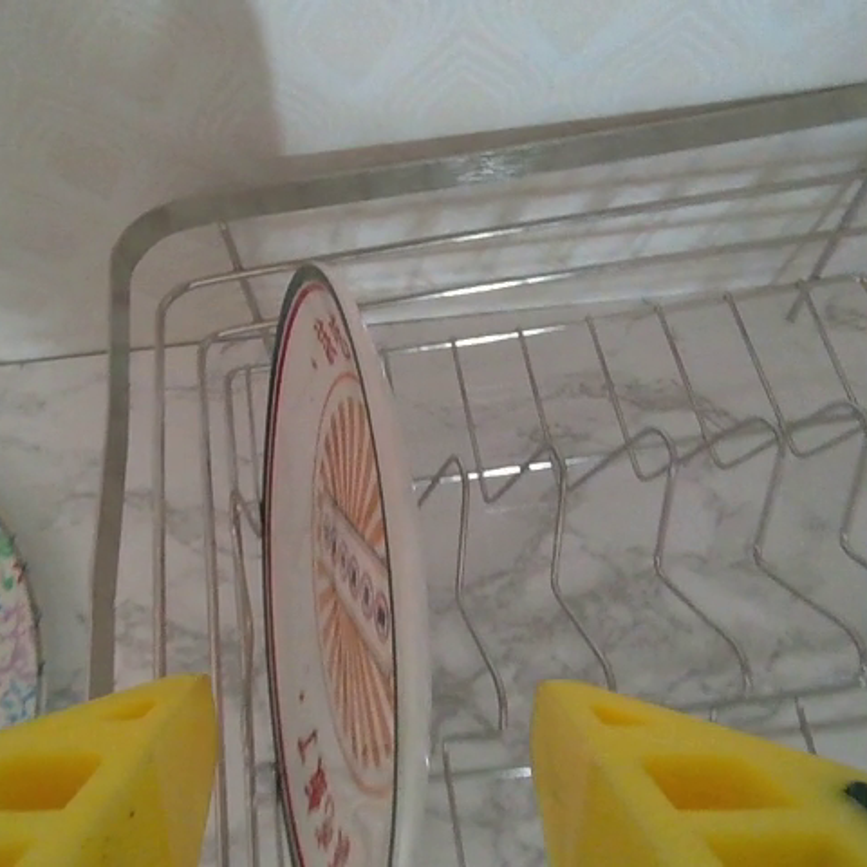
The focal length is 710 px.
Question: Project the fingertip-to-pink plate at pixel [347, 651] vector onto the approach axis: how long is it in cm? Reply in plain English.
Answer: Around 8.3 cm forward.

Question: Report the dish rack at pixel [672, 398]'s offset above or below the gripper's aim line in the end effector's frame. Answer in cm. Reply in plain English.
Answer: It's 4.3 cm down.

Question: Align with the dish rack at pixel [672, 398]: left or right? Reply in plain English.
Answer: Confirmed: right.

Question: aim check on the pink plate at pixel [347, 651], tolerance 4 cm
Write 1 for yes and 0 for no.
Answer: 0

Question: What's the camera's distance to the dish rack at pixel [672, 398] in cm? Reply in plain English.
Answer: Approximately 31.5 cm.

